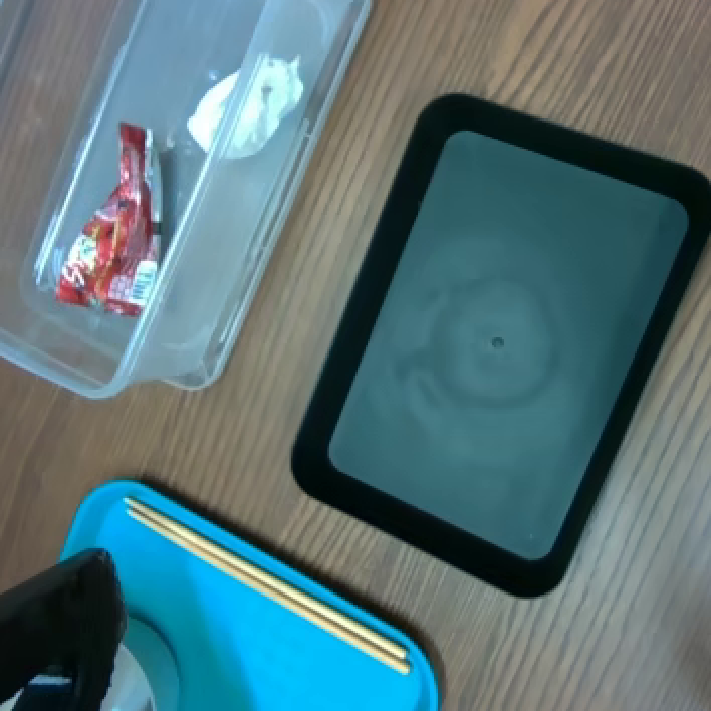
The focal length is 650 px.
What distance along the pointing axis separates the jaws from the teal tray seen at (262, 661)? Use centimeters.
26.1 centimeters ahead.
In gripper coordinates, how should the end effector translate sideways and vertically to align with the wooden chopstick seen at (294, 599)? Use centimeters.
The gripper should go 9.6 centimeters to the left and 28.0 centimeters down.
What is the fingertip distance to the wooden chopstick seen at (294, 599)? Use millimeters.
The gap is 402 millimeters.
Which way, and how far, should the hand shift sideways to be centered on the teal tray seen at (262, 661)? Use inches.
Maybe 4.8 inches to the left.
